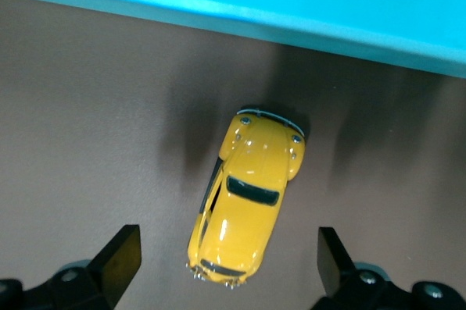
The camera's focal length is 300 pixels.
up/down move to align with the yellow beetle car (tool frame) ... up 1.7 cm
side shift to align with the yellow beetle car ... right 0.9 cm
